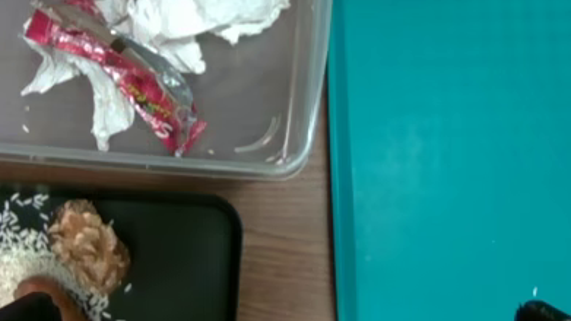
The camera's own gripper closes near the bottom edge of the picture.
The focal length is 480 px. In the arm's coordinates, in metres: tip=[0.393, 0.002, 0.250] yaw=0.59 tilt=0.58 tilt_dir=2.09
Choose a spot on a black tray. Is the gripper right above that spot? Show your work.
Black tray: at (177, 229)
Going straight down, the gripper lands at: (269, 241)
Gap right in the image ≈ -0.067 m
Gap up in the image ≈ 0.008 m
Image right, in the arm's axes = (cos(yaw), sin(yaw)) = (cos(0.59), sin(0.59)) = (0.831, 0.556)
Image up, in the arm's axes = (-sin(yaw), cos(yaw)) = (-0.556, 0.831)
Move = gap right × image right + gap up × image up = -0.067 × (0.831, 0.556) + 0.008 × (-0.556, 0.831) = (-0.060, -0.031) m
Target = tip + move = (0.393, 0.002) + (-0.060, -0.031) = (0.333, -0.029) m
Distance to move = √((-0.060)² + (-0.031)²) = 0.068 m
Lined up (within 0.02 m)? 0.068 ≥ 0.02, so no
